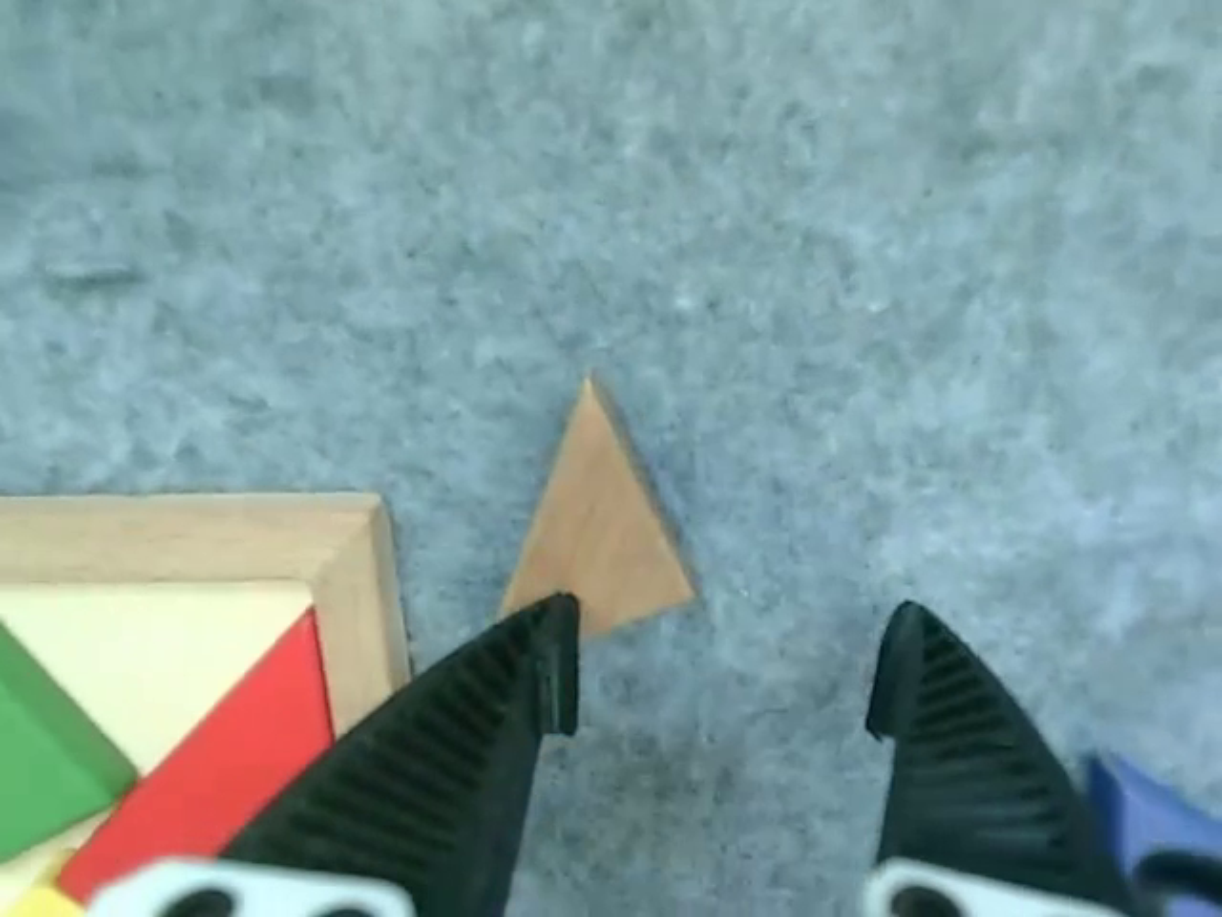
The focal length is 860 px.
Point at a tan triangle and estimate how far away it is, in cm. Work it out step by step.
Location: (598, 528)
Opposite edges: (542, 495), (676, 543)
Apparent span = sqrt((676 - 542)^2 + (543 - 495)^2) = 142 px
True span ≈ 2.1 cm
Distance = focal length * true span / apparent span = 860 * 2.1 / 142 = 12.7 cm
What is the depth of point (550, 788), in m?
0.139
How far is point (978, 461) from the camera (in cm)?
11.9
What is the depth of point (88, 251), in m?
0.115
